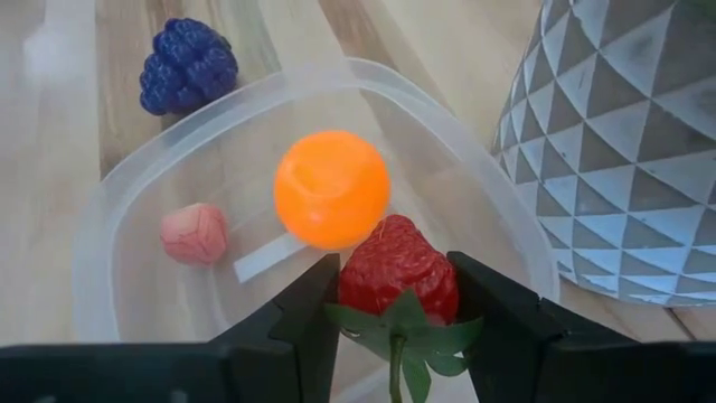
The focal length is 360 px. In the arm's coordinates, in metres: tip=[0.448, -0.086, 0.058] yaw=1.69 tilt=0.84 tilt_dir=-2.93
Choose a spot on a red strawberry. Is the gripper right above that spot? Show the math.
Red strawberry: at (398, 272)
Going straight down, the gripper lands at: (394, 265)
Gap right in the image ≈ 0.001 m
Gap up in the image ≈ -0.008 m
Image right, in the arm's axes = (cos(yaw), sin(yaw)) = (cos(1.69), sin(1.69)) = (-0.119, 0.993)
Image up, in the arm's axes = (-sin(yaw), cos(yaw)) = (-0.993, -0.119)
Move = gap right · image right + gap up · image up = 0.001 · (-0.119, 0.993) + (-0.008) · (-0.993, -0.119) = (0.008, 0.002) m
New position = tip + move = (0.448, -0.086) + (0.008, 0.002) = (0.456, -0.084) m
Length of the move = √(0.008² + 0.002²) = 0.008 m
Lined up (within 0.02 m)? 0.008 < 0.02, so yes
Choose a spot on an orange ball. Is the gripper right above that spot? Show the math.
Orange ball: at (331, 187)
Going straight down, the gripper lands at: (394, 265)
Gap right in the image ≈ -0.025 m
Gap up in the image ≈ 0.039 m
Image right, in the arm's axes = (cos(yaw), sin(yaw)) = (cos(1.69), sin(1.69)) = (-0.119, 0.993)
Image up, in the arm's axes = (-sin(yaw), cos(yaw)) = (-0.993, -0.119)
Move = gap right · image right + gap up · image up = -0.025 · (-0.119, 0.993) + 0.039 · (-0.993, -0.119) = (-0.036, -0.029) m
New position = tip + move = (0.448, -0.086) + (-0.036, -0.029) = (0.412, -0.115) m
Length of the move = √((-0.036)² + (-0.029)²) = 0.046 m
Lined up (within 0.02 m)? 0.046 ≥ 0.02, so no
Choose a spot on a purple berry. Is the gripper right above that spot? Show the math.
Purple berry: at (187, 67)
Going straight down, the gripper lands at: (394, 265)
Gap right in the image ≈ -0.116 m
Gap up in the image ≈ 0.133 m
Image right, in the arm's axes = (cos(yaw), sin(yaw)) = (cos(1.69), sin(1.69)) = (-0.119, 0.993)
Image up, in the arm's axes = (-sin(yaw), cos(yaw)) = (-0.993, -0.119)
Move = gap right · image right + gap up · image up = -0.116 · (-0.119, 0.993) + 0.133 · (-0.993, -0.119) = (-0.118, -0.131) m
New position = tip + move = (0.448, -0.086) + (-0.118, -0.131) = (0.330, -0.217) m
Length of the move = √((-0.118)² + (-0.131)²) = 0.176 m
Lined up (within 0.02 m)? 0.176 ≥ 0.02, so no
